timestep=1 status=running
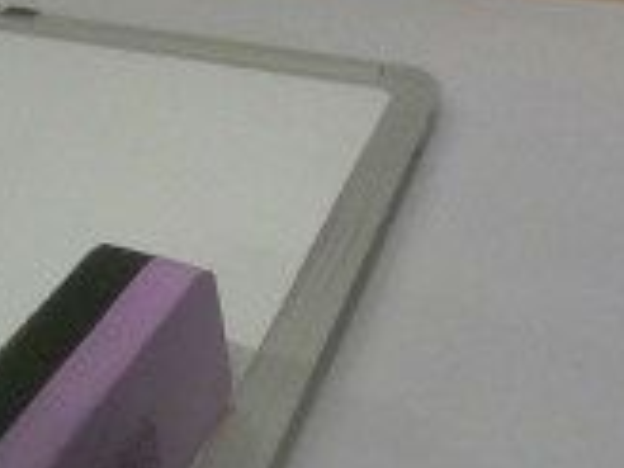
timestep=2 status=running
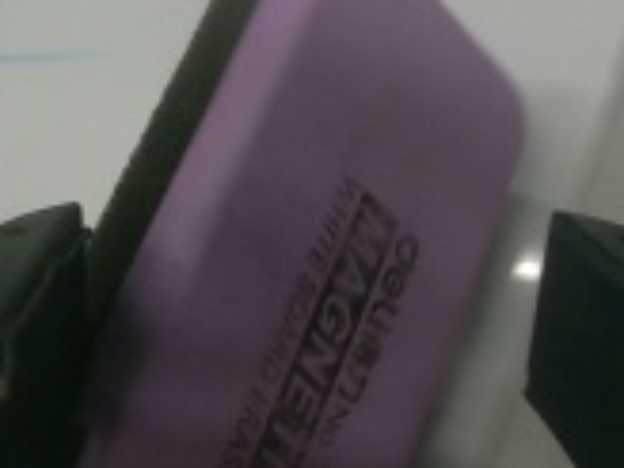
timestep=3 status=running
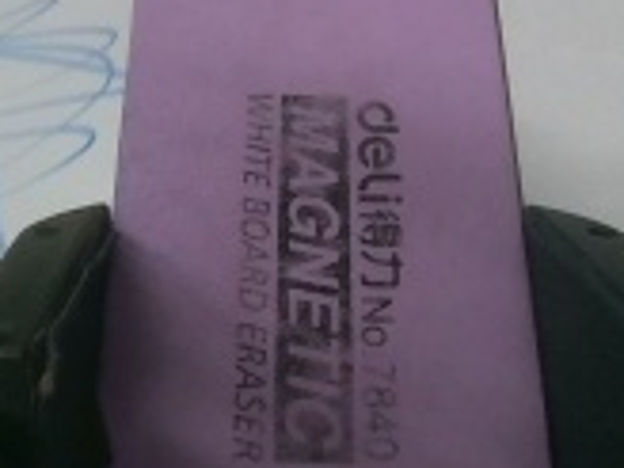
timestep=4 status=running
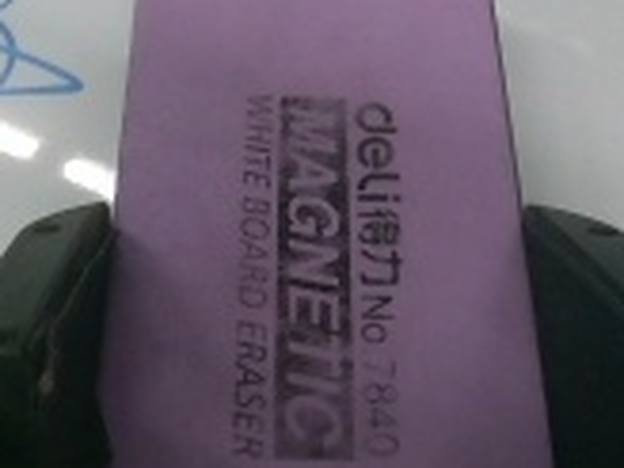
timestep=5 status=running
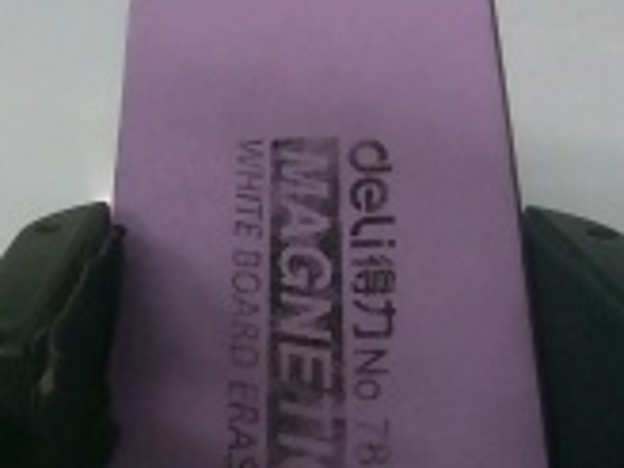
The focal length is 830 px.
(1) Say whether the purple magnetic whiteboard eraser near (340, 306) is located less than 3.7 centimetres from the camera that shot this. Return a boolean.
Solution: False
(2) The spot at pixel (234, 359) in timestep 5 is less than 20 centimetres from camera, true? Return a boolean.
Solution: True
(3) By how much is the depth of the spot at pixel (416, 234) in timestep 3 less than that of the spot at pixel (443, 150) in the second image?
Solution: 2.8 centimetres.
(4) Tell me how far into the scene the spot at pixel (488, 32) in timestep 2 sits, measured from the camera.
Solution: Approx. 17.6 centimetres.
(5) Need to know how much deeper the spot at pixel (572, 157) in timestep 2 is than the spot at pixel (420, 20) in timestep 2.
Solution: Approx. 4.6 centimetres.
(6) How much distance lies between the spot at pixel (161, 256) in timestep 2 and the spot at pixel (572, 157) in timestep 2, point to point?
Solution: Approx. 9.7 centimetres.
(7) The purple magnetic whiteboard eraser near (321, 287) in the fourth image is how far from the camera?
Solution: Approx. 8.8 centimetres.
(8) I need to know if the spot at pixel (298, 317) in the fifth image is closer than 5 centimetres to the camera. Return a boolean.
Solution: False
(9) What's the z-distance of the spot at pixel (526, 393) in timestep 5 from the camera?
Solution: Approx. 8.3 centimetres.
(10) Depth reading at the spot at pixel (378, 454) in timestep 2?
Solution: Approx. 11.0 centimetres.
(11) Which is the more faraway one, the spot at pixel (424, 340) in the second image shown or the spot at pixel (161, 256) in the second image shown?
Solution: The spot at pixel (424, 340) in the second image shown.
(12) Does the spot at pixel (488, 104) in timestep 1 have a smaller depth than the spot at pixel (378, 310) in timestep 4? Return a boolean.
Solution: False
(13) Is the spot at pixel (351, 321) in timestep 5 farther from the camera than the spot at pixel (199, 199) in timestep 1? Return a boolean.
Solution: False
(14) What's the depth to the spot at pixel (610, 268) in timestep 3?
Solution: Approx. 8.2 centimetres.
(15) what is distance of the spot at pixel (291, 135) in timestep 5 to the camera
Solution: Approx. 9.4 centimetres.
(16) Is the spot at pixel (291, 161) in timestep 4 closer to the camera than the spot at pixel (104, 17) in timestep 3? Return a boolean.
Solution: True
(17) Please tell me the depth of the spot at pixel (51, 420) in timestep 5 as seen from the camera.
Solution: Approx. 7.0 centimetres.
